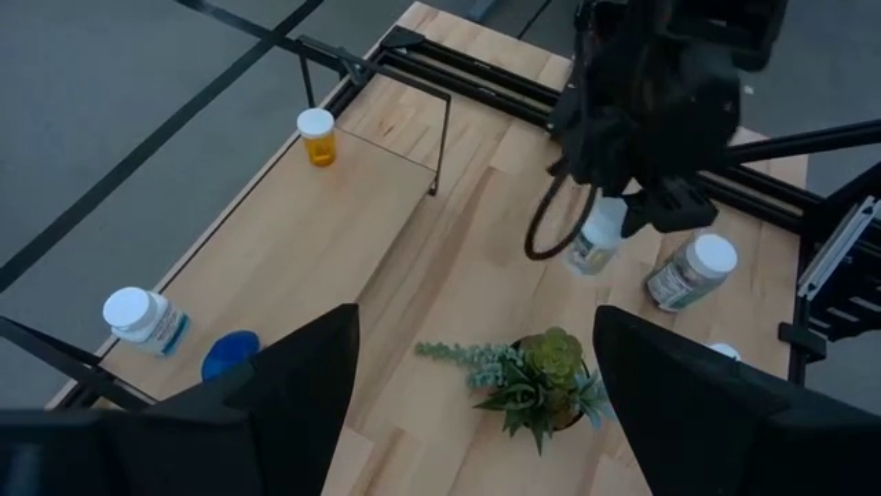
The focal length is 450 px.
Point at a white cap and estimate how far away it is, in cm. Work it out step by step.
Location: (317, 119)
Edge pixels: (298, 123), (333, 123)
Span in the image = 333 - 298 = 35 px
True span ≈ 4.3 cm
Distance from the camera = focal length · true span / span in the image = 450 · 4.3 / 35 = 55.3 cm
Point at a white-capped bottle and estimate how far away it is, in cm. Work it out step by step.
Location: (142, 316)
Edge pixels: (107, 300), (181, 337)
Span in the image = √((181 - 107)² + (337 - 300)²) = 83 px
True span ≈ 8.1 cm
Distance from the camera = focal length · true span / span in the image = 450 · 8.1 / 83 = 43.9 cm
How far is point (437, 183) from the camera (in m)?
0.654
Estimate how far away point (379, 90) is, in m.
0.744
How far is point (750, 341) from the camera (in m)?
0.589
